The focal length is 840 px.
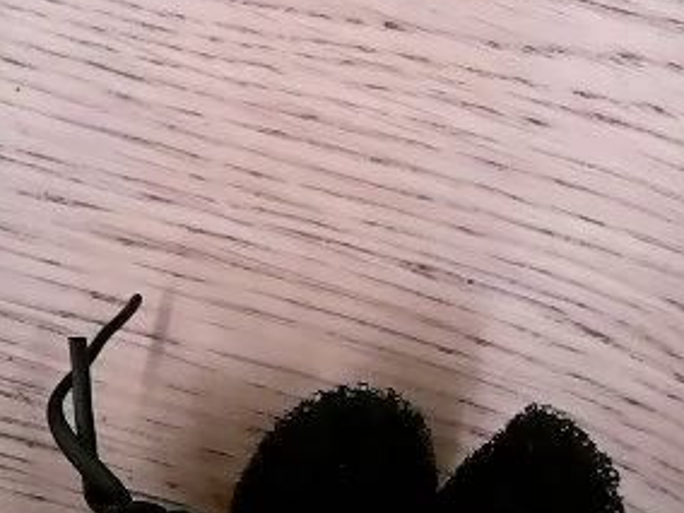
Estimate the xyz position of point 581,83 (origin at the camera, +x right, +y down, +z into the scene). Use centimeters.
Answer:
(4.8, -3.5, 16.0)

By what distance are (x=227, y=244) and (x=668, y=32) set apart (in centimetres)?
9.7

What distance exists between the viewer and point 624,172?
0.531ft

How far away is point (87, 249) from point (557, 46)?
101mm

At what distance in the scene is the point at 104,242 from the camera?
166 millimetres

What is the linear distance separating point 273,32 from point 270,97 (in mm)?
13

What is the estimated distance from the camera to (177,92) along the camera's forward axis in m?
0.17

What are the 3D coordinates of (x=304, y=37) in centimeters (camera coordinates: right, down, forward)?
(-0.8, -4.4, 16.5)

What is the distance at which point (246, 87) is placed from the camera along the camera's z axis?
6.56 inches

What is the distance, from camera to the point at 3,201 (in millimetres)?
179

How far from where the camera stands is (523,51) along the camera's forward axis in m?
0.16

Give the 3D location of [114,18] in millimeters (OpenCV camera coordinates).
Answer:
(-46, -49, 168)

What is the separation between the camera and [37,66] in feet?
0.56

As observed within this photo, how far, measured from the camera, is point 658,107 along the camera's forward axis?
159 mm

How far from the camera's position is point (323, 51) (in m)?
0.17
